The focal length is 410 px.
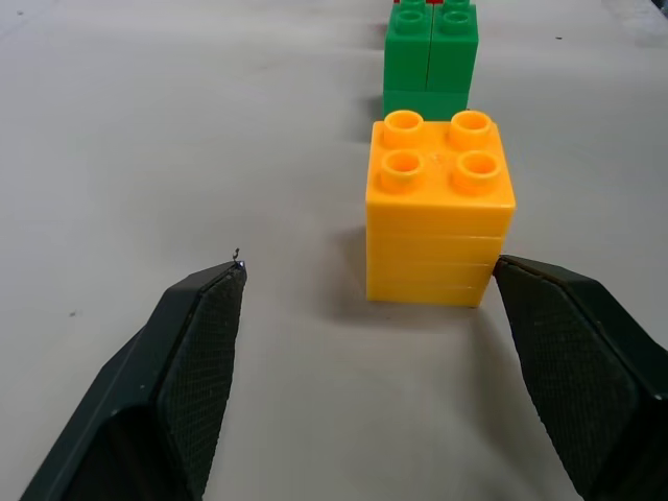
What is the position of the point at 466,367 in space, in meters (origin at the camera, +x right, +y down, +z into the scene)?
(0.033, 0.030, 0.104)

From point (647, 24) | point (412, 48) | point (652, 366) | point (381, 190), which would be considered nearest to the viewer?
point (652, 366)

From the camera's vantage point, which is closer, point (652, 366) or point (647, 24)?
point (652, 366)

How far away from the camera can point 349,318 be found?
11.5cm

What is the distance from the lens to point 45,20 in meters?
0.28

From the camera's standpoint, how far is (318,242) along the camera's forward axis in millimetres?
134

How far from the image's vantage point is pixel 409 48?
14.7 cm

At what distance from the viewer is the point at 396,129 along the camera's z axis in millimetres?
94

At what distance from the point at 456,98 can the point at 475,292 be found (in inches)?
3.36

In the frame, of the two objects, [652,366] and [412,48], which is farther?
[412,48]

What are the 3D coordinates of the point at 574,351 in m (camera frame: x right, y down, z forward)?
(0.040, 0.017, 0.068)

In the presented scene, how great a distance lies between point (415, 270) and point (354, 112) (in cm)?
10.6

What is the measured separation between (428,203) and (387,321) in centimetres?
4.1

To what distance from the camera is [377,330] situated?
0.11 meters

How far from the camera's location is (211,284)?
8.0 cm

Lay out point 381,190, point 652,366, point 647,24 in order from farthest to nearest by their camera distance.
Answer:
point 647,24 > point 381,190 > point 652,366

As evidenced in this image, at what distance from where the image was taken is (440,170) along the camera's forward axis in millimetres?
91

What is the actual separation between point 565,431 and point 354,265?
0.232 feet

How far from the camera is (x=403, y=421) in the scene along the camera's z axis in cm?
9.7

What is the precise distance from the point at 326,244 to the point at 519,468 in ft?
0.26

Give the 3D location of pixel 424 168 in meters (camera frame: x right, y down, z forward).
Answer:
(0.019, -0.018, 0.087)

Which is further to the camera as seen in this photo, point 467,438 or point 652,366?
point 467,438
